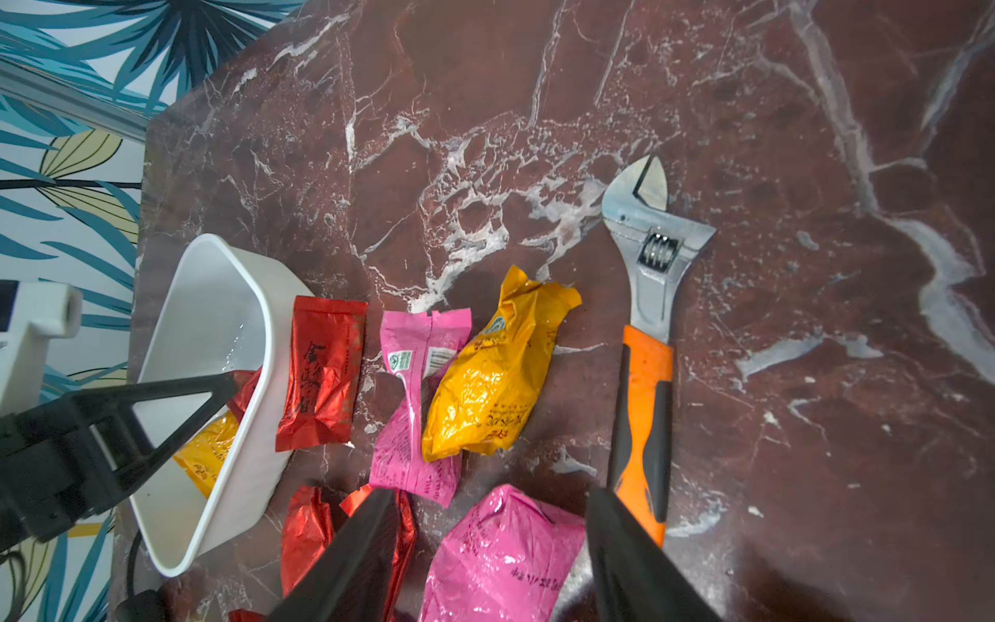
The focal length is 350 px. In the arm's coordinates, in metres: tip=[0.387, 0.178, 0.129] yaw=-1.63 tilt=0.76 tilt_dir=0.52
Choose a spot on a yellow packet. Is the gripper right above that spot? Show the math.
Yellow packet: at (495, 377)
Where the gripper would land: (586, 433)
Gap right in the image ≈ -0.030 m
Gap up in the image ≈ 0.030 m
Image right, in the arm's axes = (cos(yaw), sin(yaw)) = (cos(-1.63), sin(-1.63)) = (-0.059, -0.998)
Image up, in the arm's axes = (-sin(yaw), cos(yaw)) = (0.998, -0.059)
Move = gap right × image right + gap up × image up = -0.030 × (-0.059, -0.998) + 0.030 × (0.998, -0.059) = (0.032, 0.028) m
New position = tip + move = (0.387, 0.178) + (0.032, 0.028) = (0.419, 0.206) m
Distance to move = √(0.032² + 0.028²) = 0.043 m
Lined up (within 0.02 m)? 0.043 ≥ 0.02, so no
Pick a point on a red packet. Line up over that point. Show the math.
Red packet: at (329, 322)
Where the gripper would land: (586, 433)
Gap right in the image ≈ -0.185 m
Gap up in the image ≈ 0.064 m
Image right, in the arm's axes = (cos(yaw), sin(yaw)) = (cos(-1.63), sin(-1.63)) = (-0.059, -0.998)
Image up, in the arm's axes = (-sin(yaw), cos(yaw)) = (0.998, -0.059)
Move = gap right × image right + gap up × image up = -0.185 × (-0.059, -0.998) + 0.064 × (0.998, -0.059) = (0.075, 0.181) m
New position = tip + move = (0.387, 0.178) + (0.075, 0.181) = (0.462, 0.359) m
Distance to move = √(0.075² + 0.181²) = 0.196 m
Lined up before moving (within 0.02 m)? 0.196 ≥ 0.02, so no
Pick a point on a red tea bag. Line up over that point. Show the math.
Red tea bag: at (409, 538)
Where the gripper would land: (586, 433)
Gap right in the image ≈ -0.123 m
Gap up in the image ≈ -0.075 m
Image right, in the arm's axes = (cos(yaw), sin(yaw)) = (cos(-1.63), sin(-1.63)) = (-0.059, -0.998)
Image up, in the arm's axes = (-sin(yaw), cos(yaw)) = (0.998, -0.059)
Move = gap right × image right + gap up × image up = -0.123 × (-0.059, -0.998) + (-0.075) × (0.998, -0.059) = (-0.068, 0.127) m
New position = tip + move = (0.387, 0.178) + (-0.068, 0.127) = (0.319, 0.305) m
Distance to move = √((-0.068)² + 0.127²) = 0.144 m
Lined up before moving (within 0.02 m)? 0.144 ≥ 0.02, so no
